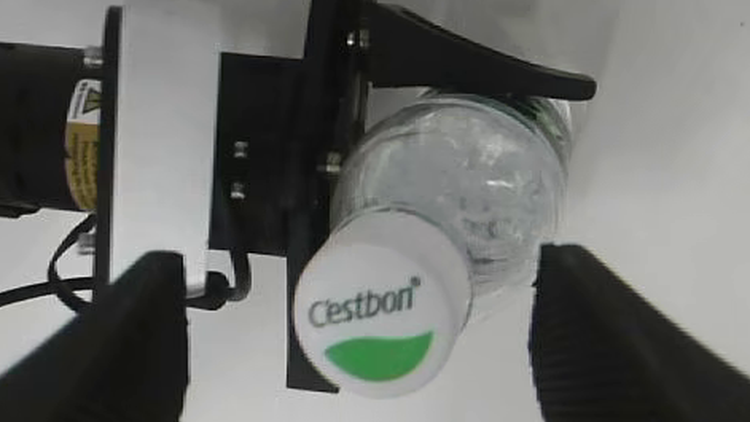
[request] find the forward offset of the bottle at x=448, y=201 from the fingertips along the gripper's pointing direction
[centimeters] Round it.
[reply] 6 cm
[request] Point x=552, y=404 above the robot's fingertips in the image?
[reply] no
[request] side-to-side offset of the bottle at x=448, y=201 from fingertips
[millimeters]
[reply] right by 22 mm
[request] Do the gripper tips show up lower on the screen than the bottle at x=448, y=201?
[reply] yes
